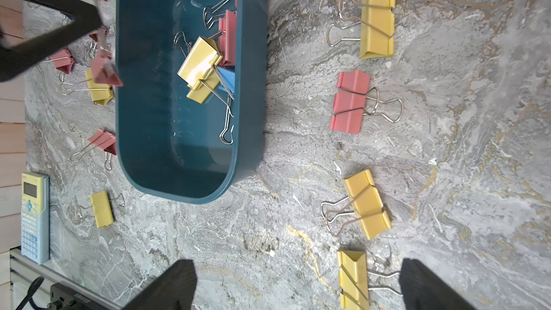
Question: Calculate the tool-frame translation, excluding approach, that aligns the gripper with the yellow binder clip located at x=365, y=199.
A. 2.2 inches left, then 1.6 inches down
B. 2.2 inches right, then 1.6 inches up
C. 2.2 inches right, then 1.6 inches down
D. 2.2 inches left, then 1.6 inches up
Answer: C

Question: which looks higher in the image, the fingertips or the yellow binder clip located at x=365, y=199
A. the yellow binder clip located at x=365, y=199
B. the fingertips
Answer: A

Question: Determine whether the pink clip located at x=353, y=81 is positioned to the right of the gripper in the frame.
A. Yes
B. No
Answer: A

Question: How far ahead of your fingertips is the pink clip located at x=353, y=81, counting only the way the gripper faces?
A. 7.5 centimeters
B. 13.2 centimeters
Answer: B

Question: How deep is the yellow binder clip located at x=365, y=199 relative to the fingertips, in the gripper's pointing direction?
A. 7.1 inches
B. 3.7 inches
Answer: B

